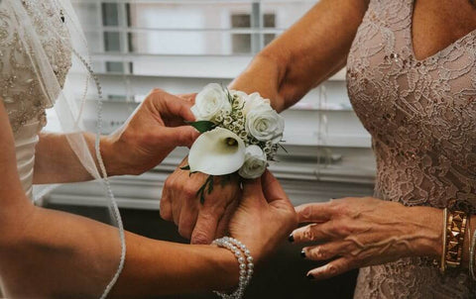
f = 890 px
How far back from the lens is the gold bangle at (443, 243)? A rough figure will do. Reply in plain English. The gold bangle at (443, 243) appears at a camera distance of 956mm.
What's the depth to the white calla lily? A rough figure will do. Reply in plain English. Looking through the camera, the white calla lily is about 923mm away.
Who's farther from the camera here, point (333, 111) or point (399, 84)? Reply in plain English. Of point (333, 111) and point (399, 84), the one sitting further away is point (333, 111).
